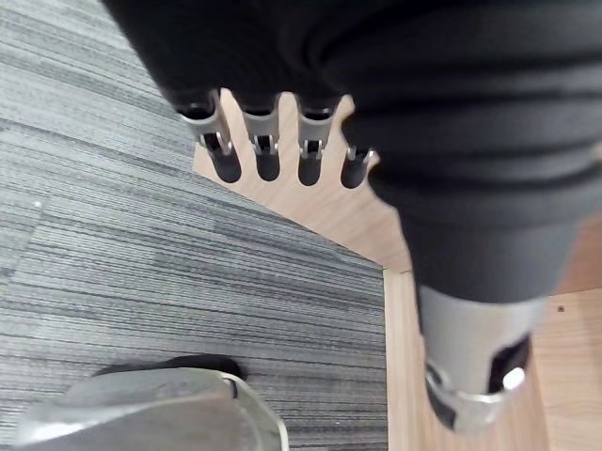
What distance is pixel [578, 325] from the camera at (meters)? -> 0.544
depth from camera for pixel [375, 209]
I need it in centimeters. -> 39.1
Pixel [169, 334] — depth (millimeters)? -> 406
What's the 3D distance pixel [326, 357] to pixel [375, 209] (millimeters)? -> 277
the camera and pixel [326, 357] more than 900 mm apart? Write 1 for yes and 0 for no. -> 0
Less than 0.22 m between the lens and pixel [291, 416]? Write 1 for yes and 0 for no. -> 0
